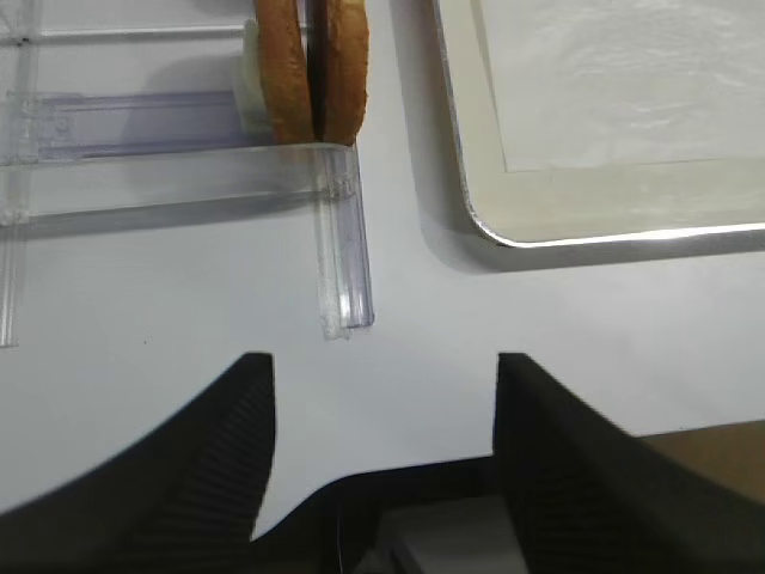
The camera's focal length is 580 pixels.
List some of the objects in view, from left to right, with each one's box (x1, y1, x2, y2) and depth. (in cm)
clear acrylic rack: [0, 0, 374, 347], 32.6 cm
brown bread slice: [255, 0, 316, 145], 24.1 cm
brown bread slice: [311, 0, 369, 146], 23.8 cm
metal tray: [434, 0, 765, 248], 33.0 cm
white paper sheet: [482, 0, 765, 171], 35.5 cm

